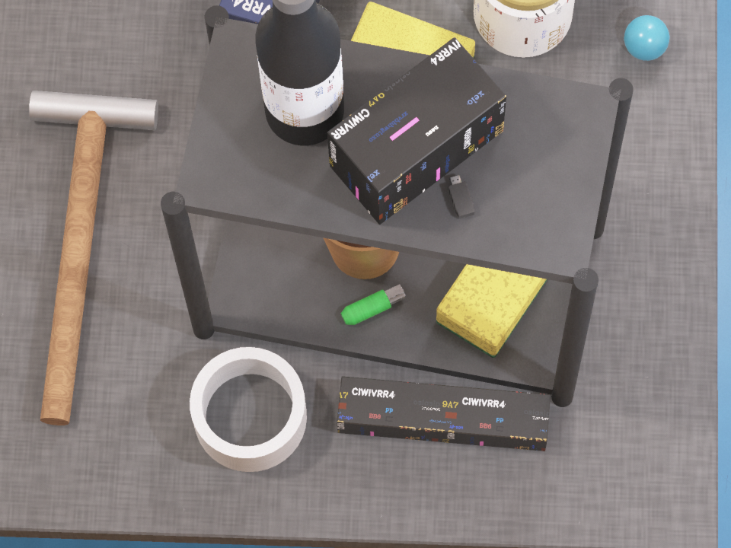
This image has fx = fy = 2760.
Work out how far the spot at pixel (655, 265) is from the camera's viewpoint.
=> 2.4 m
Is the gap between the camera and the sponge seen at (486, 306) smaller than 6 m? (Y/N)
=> Y
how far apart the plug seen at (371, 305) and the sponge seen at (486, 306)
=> 0.1 m
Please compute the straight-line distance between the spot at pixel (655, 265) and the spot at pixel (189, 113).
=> 0.4 m
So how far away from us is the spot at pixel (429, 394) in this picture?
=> 2.3 m
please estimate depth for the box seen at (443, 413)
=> 2.3 m
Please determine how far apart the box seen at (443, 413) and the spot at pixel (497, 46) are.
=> 0.3 m
